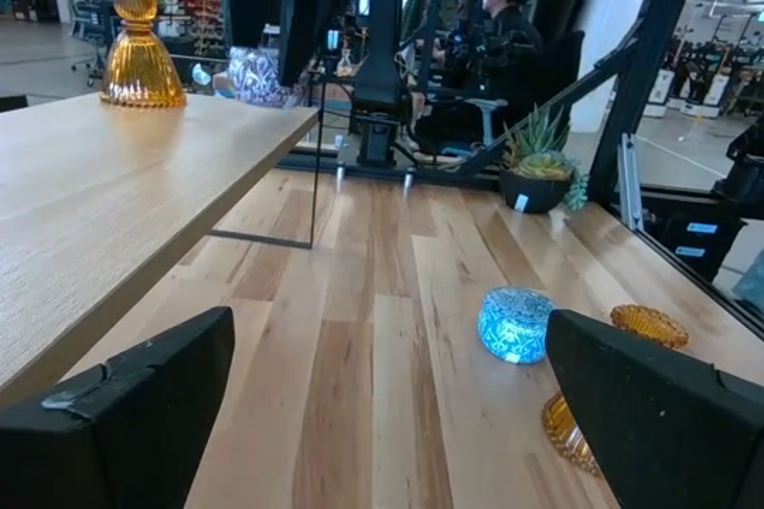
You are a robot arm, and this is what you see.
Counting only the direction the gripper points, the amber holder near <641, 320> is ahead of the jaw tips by 13.4 cm.
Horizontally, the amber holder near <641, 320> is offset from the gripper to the right.
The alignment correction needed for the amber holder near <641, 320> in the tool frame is 15.4 cm right and 6.6 cm down.
